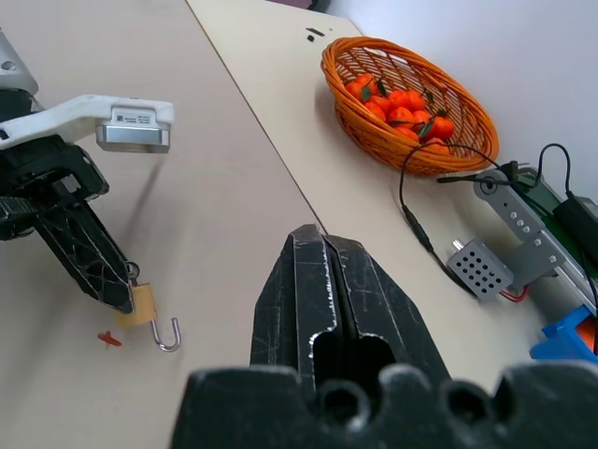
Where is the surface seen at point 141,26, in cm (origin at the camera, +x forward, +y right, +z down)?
(47.8, -20.2, -25.5)

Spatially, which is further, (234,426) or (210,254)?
(210,254)

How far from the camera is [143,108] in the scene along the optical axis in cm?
20.6

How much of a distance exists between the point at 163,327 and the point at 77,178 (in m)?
0.116

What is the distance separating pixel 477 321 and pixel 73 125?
409 mm

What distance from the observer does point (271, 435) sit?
0.141 feet

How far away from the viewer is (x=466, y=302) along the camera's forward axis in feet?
1.346

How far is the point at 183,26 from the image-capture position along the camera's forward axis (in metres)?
0.521

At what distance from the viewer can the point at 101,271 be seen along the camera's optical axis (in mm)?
211

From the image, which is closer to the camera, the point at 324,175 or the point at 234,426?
the point at 234,426

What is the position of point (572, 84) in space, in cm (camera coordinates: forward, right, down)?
(52.2, 39.0, -19.5)

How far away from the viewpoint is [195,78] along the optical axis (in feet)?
1.496

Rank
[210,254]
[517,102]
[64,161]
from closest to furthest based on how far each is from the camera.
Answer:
1. [64,161]
2. [210,254]
3. [517,102]

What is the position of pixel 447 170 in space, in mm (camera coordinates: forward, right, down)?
(475, 193, -66)

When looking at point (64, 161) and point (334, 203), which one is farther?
point (334, 203)

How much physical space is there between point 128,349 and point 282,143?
11.31 inches

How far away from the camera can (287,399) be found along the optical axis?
47 millimetres

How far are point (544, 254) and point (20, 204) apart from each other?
481 millimetres

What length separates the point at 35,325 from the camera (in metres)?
0.226

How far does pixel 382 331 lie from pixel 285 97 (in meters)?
0.484

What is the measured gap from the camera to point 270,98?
1.615ft

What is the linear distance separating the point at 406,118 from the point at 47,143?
1.461 ft

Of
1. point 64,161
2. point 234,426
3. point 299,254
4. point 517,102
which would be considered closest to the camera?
point 234,426
